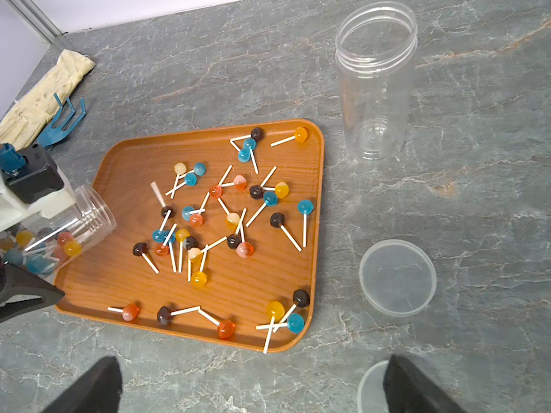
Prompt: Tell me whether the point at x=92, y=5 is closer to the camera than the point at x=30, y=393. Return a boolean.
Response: false

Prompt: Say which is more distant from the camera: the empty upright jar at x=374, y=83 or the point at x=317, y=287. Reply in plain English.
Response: Probably the point at x=317, y=287.

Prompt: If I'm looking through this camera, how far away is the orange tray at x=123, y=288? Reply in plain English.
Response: Approximately 311 mm.

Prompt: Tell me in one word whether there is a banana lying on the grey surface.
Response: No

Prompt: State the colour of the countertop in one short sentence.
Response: The countertop is grey.

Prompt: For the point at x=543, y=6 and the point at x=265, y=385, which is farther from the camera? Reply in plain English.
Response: It's the point at x=543, y=6.

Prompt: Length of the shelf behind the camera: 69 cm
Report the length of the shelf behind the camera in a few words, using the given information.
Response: 69 cm

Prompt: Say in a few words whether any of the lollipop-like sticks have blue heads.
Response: Yes, several do.

